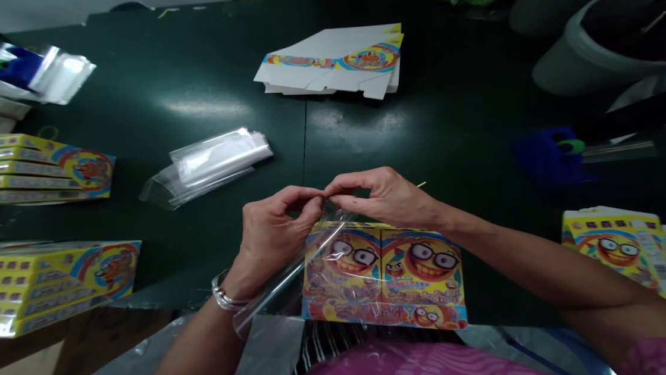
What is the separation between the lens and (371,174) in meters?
0.173

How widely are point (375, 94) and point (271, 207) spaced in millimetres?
455

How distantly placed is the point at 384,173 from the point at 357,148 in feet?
0.978

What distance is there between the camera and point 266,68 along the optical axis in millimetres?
479

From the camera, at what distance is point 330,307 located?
9.63 inches

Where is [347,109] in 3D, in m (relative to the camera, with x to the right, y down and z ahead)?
(0.037, -0.266, 0.475)

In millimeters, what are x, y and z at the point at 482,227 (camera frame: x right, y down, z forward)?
(137, 49, 176)

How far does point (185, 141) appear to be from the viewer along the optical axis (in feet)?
1.595

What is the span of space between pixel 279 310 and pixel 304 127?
1.776 ft

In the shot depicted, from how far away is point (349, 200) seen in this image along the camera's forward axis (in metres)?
0.187

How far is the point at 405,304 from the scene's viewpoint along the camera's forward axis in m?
0.240

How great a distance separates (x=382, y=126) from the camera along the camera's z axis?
1.503 ft

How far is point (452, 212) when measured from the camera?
17.5 centimetres

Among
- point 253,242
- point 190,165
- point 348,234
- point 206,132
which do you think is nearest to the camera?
point 253,242

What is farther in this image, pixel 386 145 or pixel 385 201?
pixel 386 145

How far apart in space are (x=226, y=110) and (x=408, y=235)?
589mm

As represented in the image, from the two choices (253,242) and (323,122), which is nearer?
(253,242)

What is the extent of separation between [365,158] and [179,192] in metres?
0.479

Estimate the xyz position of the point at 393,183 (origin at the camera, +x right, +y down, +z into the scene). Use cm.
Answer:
(5.4, -0.5, 16.7)

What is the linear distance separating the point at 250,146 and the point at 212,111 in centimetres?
21.9

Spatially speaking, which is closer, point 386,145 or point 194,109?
point 386,145

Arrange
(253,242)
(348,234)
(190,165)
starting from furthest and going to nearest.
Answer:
(190,165), (348,234), (253,242)

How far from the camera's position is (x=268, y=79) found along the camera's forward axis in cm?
47.4
